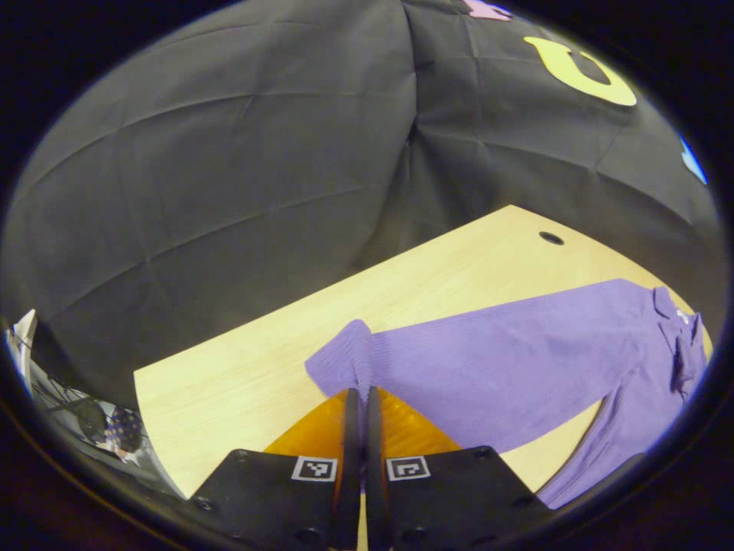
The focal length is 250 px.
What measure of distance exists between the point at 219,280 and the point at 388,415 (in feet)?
2.045

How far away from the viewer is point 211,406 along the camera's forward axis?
14.0 cm

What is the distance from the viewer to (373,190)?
2.504 ft

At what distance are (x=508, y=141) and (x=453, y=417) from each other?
737mm

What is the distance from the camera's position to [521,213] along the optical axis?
1.605 feet

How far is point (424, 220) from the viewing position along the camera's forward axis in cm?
88.8

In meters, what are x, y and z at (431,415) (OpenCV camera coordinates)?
(0.045, 0.108, 0.137)

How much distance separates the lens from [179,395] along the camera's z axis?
142 mm

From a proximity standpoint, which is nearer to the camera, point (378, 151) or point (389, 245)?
point (378, 151)

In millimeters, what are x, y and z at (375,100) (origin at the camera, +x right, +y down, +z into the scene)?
(30, -646, 602)

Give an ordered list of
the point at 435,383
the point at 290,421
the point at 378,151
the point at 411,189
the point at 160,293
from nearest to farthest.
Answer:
the point at 290,421, the point at 435,383, the point at 160,293, the point at 378,151, the point at 411,189

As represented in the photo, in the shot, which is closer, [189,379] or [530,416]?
[530,416]

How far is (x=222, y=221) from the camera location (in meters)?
0.518

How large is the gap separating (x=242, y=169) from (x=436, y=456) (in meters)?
0.657

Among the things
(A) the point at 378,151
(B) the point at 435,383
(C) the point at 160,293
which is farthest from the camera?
(A) the point at 378,151

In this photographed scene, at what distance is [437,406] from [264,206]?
614 millimetres

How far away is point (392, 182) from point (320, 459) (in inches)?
34.00

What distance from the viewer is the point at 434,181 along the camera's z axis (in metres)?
0.782

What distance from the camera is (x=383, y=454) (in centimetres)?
7.1

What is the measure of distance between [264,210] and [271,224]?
5.0 cm

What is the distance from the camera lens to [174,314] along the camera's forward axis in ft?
1.693

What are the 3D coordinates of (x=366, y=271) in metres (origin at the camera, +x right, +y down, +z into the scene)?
(0.000, -0.006, 0.306)
